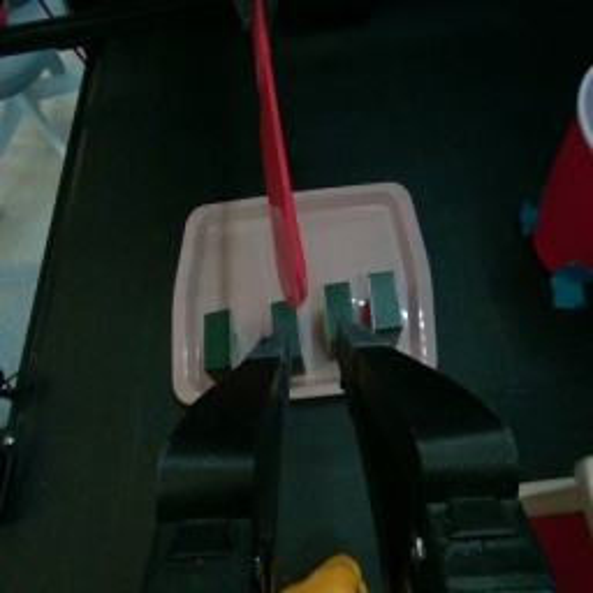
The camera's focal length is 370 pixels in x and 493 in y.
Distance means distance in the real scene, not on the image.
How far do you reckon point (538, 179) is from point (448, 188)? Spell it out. eight centimetres
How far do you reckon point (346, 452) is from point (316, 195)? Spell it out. seventeen centimetres
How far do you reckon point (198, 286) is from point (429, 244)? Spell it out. twenty-one centimetres
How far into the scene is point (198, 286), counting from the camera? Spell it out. thirty-three centimetres
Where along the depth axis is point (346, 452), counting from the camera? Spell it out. twenty-seven centimetres
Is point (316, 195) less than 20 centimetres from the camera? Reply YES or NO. NO
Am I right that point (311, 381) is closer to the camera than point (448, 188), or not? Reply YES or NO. YES
